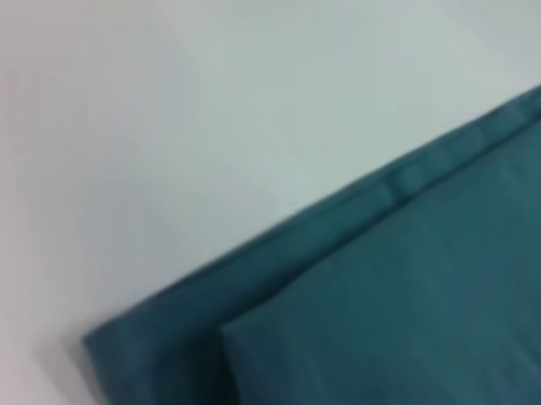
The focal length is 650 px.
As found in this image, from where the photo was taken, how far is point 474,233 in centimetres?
32.8

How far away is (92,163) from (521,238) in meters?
0.223

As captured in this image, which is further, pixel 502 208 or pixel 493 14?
pixel 493 14

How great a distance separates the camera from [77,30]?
29.1cm

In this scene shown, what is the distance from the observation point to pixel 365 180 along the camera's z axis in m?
0.324

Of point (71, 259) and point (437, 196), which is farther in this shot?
point (437, 196)

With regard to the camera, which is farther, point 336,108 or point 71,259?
point 336,108

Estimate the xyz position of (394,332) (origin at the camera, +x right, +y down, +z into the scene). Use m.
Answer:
(0.052, 0.054, 0.272)

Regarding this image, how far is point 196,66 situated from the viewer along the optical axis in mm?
314

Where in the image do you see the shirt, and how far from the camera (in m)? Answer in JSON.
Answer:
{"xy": [413, 329], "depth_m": 0.278}

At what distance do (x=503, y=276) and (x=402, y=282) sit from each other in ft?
0.224

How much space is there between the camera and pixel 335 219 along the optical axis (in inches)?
11.70

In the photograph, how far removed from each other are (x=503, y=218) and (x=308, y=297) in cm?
14.2

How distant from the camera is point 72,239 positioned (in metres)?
0.237

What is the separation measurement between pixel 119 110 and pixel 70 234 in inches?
2.55

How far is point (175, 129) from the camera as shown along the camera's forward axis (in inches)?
11.26

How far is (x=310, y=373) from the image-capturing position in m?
0.241

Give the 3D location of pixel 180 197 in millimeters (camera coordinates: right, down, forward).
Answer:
(-37, -2, 269)
